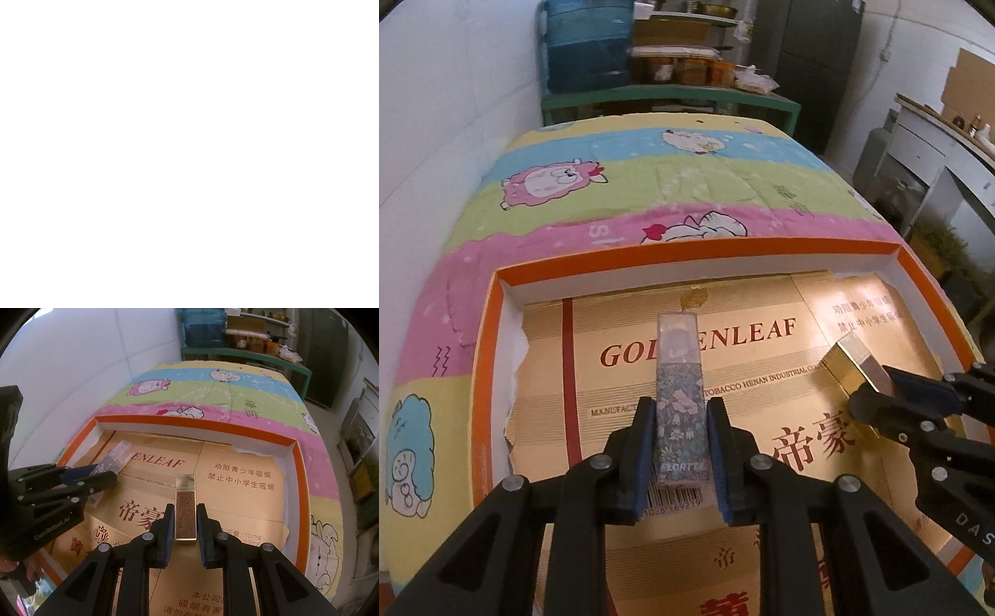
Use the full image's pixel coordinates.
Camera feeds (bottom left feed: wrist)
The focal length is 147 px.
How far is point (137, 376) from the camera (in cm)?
40.9
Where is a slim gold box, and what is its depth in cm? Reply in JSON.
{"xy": [185, 507], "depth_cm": 11.2}
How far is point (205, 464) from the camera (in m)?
0.159
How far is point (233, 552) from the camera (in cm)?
6.2
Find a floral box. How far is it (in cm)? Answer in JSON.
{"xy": [116, 456], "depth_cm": 15.4}
